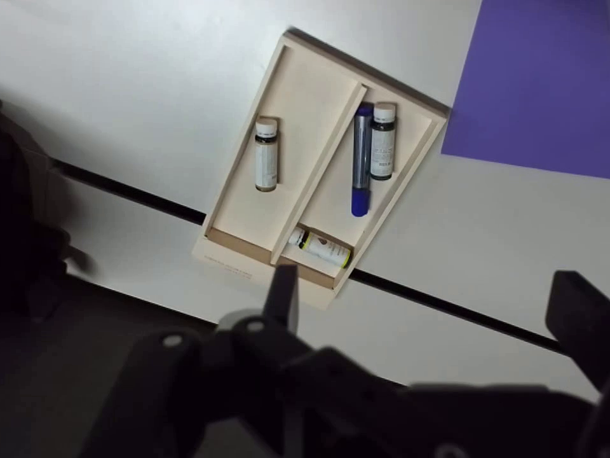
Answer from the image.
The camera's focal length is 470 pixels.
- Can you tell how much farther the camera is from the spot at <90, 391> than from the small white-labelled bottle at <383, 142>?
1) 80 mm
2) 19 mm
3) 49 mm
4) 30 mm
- 1
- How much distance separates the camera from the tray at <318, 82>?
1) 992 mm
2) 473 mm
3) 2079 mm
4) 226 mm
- 2
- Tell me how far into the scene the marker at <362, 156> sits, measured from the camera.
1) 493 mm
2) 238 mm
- 1
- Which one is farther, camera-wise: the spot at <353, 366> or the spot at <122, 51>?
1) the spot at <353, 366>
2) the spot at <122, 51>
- 2
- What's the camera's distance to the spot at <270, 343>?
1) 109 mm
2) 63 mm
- 1
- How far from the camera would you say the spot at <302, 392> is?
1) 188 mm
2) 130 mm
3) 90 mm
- 3
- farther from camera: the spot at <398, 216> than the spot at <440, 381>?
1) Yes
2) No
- 2
